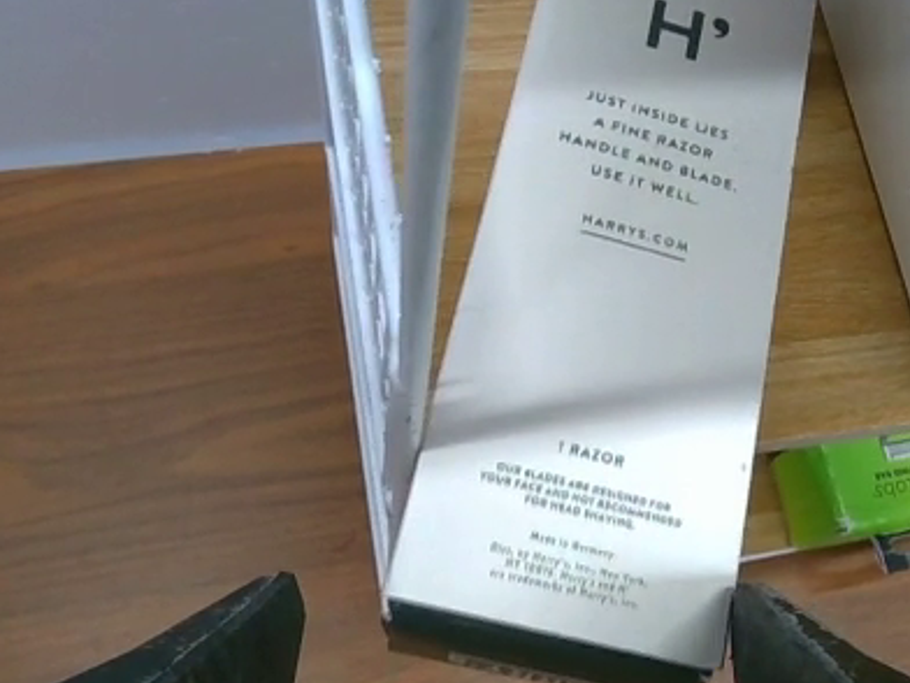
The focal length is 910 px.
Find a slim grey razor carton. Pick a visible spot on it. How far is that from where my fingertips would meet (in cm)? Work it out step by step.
Where the fingertips would meet: at (512, 601), depth: about 14.8 cm
Slim grey razor carton: at (572, 535), depth: about 14.6 cm
Ahead = object depth - fingertip depth = 14.6 - 14.8 = -0.2 cm
Right of the fingertips: about 1.0 cm
Down from the fingertips: about -1.1 cm
Straight-line distance = sqrt(ahead^2 + right^2 + down^2) = sqrt((-0.2)^2 + 1.0^2 + (-1.1)^2) = 1.5 cm
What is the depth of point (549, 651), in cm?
14.3
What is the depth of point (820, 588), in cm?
45.4
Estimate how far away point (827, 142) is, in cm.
21.9
